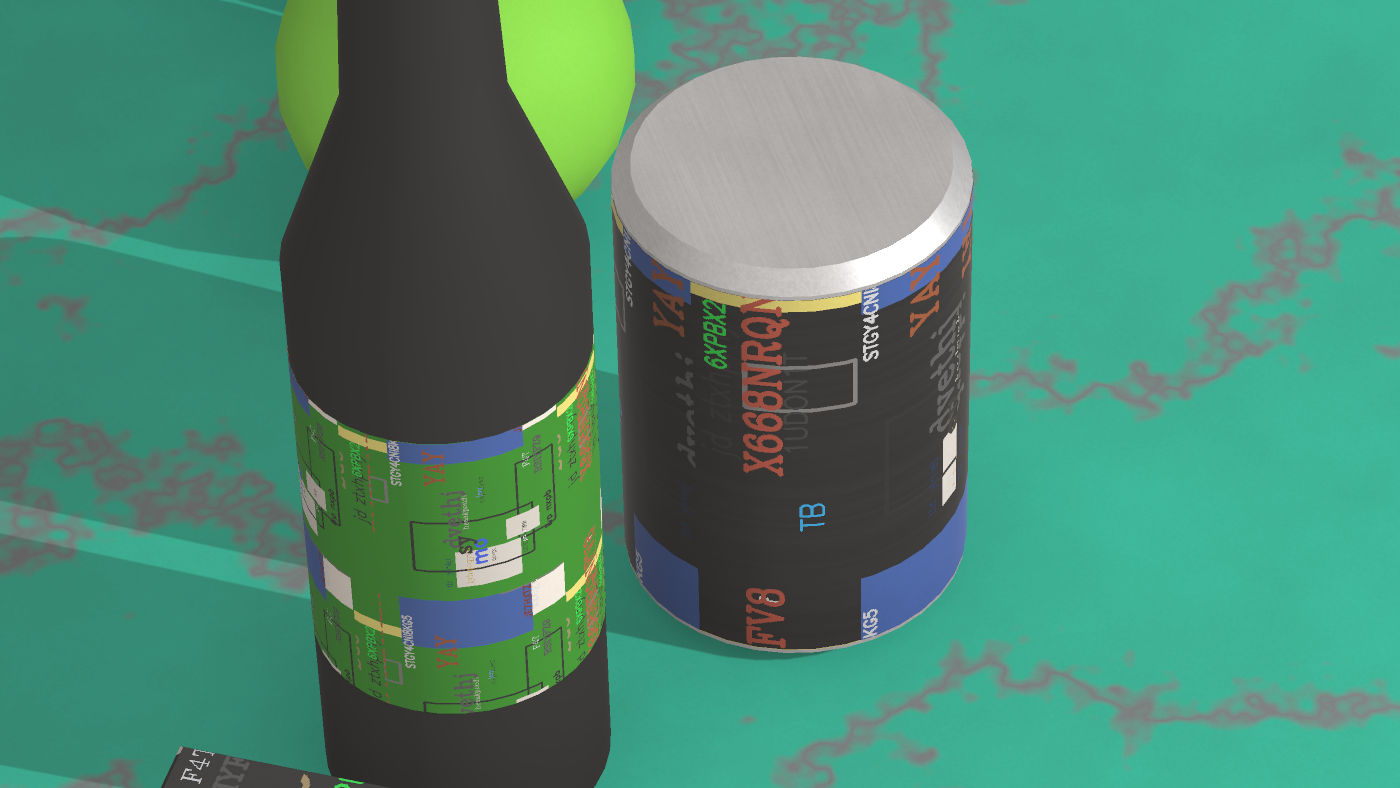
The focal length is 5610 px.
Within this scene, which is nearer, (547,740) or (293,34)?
(547,740)

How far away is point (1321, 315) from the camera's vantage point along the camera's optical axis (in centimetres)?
126.9

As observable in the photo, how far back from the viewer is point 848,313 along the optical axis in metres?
1.125

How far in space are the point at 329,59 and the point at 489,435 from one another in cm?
19.4

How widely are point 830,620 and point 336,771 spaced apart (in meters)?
0.109

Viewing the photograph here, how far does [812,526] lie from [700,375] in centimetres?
4.5

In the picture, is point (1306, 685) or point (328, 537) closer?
point (328, 537)

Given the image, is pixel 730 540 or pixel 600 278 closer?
pixel 730 540

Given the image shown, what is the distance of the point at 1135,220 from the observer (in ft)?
4.246

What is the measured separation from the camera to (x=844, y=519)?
1.164 meters

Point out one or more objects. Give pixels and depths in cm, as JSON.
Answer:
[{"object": "can", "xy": [793, 351], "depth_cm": 113.0}]

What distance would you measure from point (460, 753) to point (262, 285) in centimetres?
18.3

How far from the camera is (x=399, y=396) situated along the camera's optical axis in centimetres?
107.0

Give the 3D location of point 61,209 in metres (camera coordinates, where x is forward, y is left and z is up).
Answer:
(1.304, 0.148, 0.043)

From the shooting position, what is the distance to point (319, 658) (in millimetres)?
1149

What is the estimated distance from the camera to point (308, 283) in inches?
42.08

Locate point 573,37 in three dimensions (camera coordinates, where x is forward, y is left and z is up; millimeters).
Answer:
(1250, 28, 79)

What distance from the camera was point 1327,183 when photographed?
130.2 centimetres
